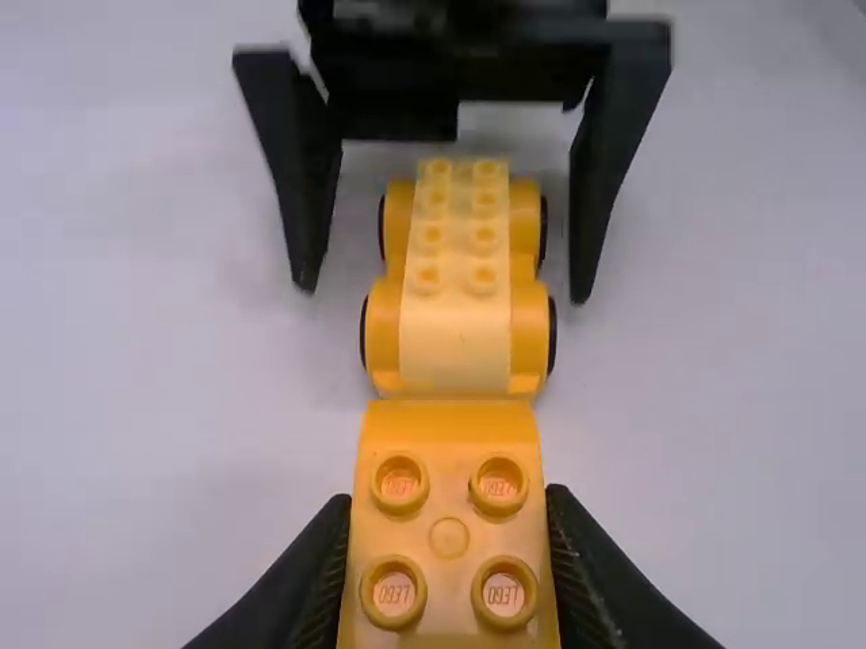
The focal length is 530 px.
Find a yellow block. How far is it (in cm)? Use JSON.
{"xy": [449, 550], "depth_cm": 8.0}
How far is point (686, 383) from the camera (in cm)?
17.5
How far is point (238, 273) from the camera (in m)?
0.209
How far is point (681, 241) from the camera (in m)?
0.210
